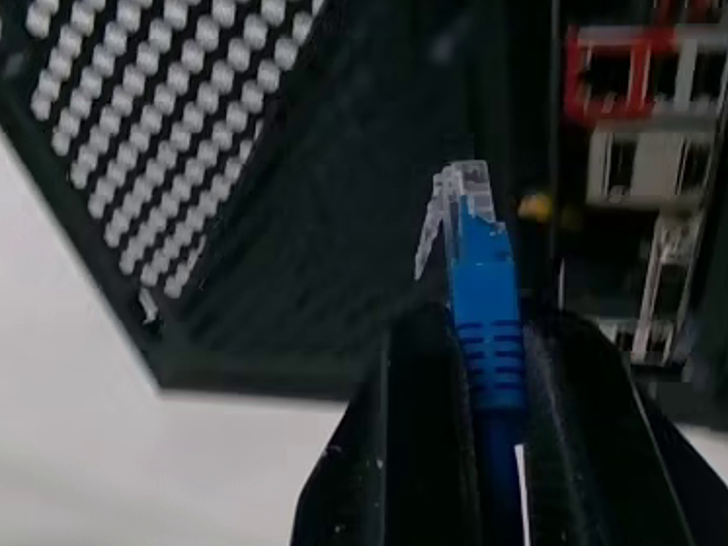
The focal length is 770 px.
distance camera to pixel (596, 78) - 16.0 cm.
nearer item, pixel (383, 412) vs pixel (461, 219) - Pixel (383, 412).
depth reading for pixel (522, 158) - 17.9 cm.
